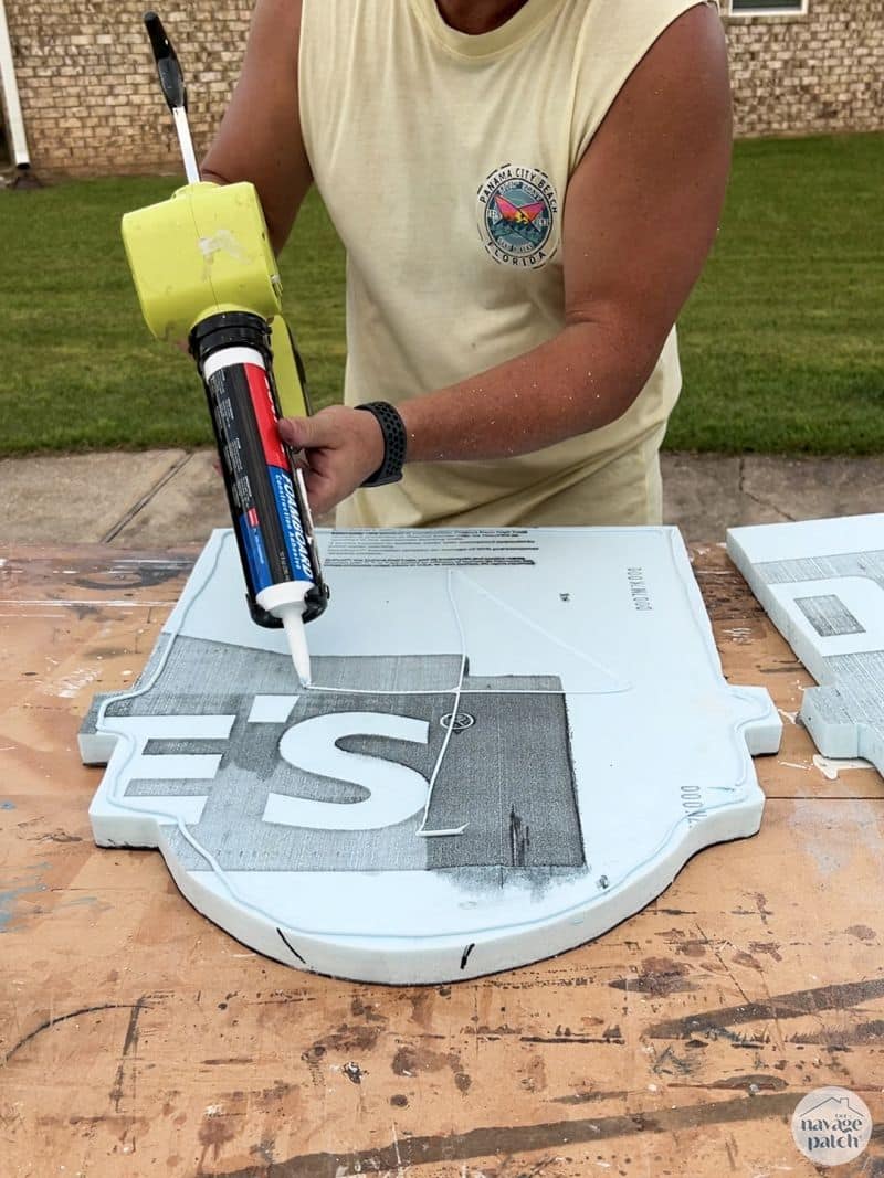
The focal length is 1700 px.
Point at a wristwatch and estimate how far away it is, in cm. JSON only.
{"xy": [390, 443], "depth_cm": 130.8}
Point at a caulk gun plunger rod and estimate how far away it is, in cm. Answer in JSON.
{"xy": [172, 89], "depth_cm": 132.1}
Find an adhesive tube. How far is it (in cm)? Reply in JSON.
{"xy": [259, 478], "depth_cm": 118.5}
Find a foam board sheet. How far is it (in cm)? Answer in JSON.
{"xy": [434, 750], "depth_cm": 118.3}
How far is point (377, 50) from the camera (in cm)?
138.4
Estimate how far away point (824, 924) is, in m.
1.083
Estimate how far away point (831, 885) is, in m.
1.113
